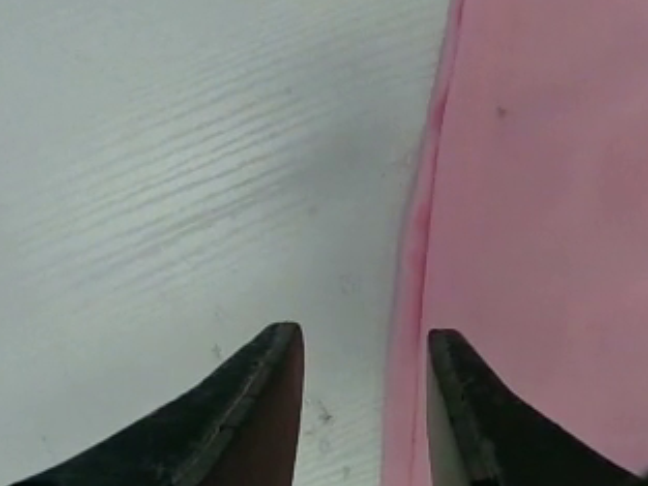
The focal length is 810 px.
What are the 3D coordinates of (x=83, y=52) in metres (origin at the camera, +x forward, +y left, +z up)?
(0.272, 0.078, 0.062)

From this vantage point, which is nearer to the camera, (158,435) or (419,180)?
(158,435)

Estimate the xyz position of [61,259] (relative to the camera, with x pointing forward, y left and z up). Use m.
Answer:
(0.282, 0.088, -0.006)

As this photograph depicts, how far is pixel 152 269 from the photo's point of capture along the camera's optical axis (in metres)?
0.28

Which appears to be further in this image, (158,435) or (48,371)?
(48,371)

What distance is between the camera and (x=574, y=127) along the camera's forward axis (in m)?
0.27

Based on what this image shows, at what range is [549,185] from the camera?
0.28 m

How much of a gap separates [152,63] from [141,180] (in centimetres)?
3.9

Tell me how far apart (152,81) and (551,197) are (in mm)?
142

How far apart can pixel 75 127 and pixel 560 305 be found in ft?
0.59

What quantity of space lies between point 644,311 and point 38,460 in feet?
0.74

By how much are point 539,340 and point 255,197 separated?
0.12 m

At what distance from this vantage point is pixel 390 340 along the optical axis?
0.924 feet

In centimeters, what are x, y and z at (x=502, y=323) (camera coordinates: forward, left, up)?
(28.9, -6.5, -2.9)

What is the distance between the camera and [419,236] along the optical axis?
0.906 ft

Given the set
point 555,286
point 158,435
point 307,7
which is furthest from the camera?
point 555,286

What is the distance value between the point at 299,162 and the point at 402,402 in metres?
0.09

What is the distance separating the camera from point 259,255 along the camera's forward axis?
279mm

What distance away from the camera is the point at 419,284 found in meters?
0.28

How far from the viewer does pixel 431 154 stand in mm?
272

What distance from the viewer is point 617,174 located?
0.28 meters

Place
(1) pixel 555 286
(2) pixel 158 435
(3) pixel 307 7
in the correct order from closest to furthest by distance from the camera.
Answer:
(2) pixel 158 435 → (3) pixel 307 7 → (1) pixel 555 286
